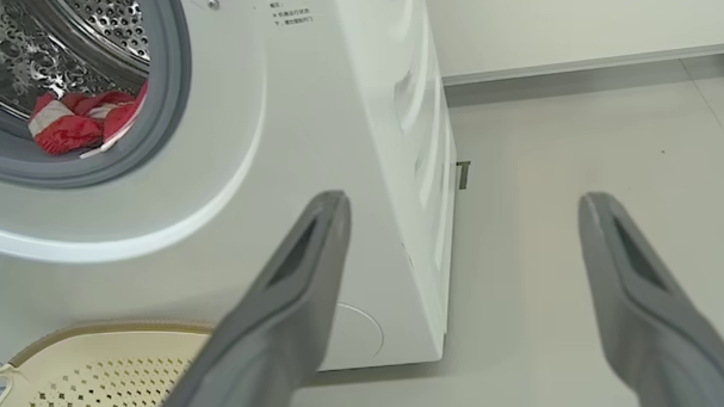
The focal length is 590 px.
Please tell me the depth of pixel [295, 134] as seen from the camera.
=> 48.1 cm
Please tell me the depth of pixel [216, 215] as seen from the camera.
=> 54.0 cm
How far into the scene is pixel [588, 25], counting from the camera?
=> 94.9 cm
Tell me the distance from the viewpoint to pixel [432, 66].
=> 82.7 cm
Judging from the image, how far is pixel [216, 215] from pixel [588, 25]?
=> 72.6 cm
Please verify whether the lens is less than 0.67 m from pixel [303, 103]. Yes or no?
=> Yes
